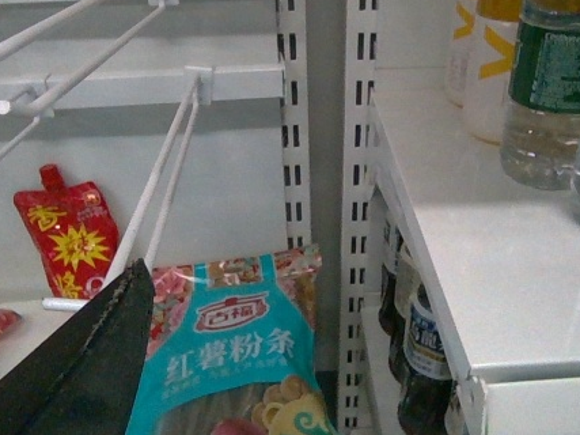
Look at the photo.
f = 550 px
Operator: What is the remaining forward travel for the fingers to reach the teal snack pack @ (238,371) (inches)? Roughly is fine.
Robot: 10 in
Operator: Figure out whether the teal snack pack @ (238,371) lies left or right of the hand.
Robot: Left
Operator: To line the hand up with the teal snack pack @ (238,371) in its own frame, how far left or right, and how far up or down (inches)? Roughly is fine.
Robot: 3 in left, then 13 in down
